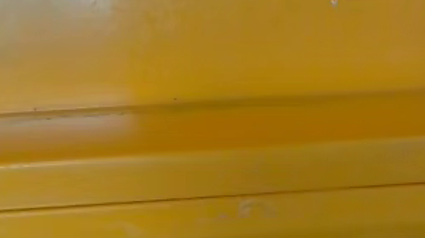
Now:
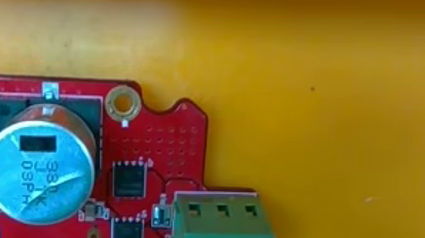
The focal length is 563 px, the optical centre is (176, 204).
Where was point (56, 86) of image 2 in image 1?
out of view
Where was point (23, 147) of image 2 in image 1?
out of view
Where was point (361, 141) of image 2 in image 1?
out of view
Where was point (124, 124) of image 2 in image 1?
out of view
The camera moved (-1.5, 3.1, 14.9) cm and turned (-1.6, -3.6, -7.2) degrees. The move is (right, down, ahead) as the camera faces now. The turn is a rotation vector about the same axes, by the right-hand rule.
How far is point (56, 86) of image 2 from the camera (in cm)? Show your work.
Match in image 1: out of view, so can't triangulate
Depth ≈ 9.4 cm
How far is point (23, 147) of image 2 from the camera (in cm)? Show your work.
Match in image 1: out of view, so can't triangulate
Depth ≈ 8.1 cm
